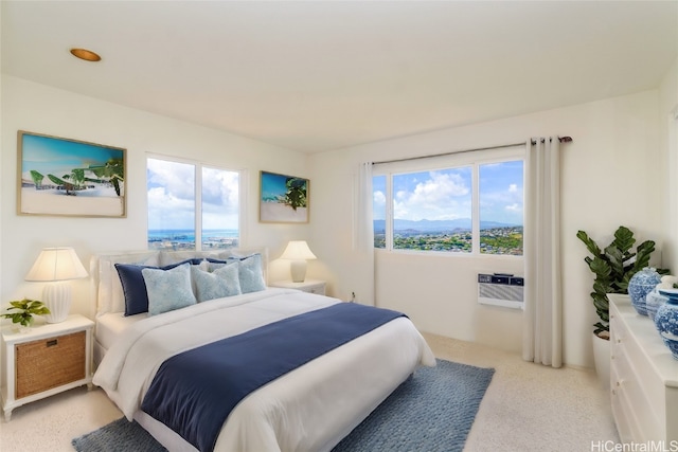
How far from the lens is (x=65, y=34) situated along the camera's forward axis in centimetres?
193

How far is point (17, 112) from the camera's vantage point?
2480 millimetres

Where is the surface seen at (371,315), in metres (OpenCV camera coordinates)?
(0.27, 0.77, 2.68)

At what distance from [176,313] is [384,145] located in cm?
321

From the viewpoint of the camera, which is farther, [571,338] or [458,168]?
[458,168]

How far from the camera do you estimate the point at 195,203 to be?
376cm

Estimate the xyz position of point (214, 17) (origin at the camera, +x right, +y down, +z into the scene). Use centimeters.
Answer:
(-70, -118, 178)

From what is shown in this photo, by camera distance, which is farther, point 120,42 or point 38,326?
point 38,326

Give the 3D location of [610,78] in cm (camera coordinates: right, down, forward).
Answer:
(217, -118, 252)

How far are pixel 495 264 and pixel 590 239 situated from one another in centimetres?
92

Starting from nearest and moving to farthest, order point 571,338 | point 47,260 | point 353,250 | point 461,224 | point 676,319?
point 676,319 < point 47,260 < point 571,338 < point 461,224 < point 353,250

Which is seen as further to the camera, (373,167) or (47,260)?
(373,167)

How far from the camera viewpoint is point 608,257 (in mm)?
2789

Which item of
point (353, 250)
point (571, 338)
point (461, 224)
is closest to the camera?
point (571, 338)

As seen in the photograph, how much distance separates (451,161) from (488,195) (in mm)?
598

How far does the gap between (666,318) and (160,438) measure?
262 cm

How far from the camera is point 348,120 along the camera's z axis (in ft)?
11.4

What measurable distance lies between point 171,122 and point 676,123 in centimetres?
449

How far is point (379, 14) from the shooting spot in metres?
1.75

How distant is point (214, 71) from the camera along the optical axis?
7.82 ft

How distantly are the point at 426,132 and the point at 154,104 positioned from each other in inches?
119

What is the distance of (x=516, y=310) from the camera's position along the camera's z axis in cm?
343

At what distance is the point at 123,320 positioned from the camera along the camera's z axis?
2623 mm
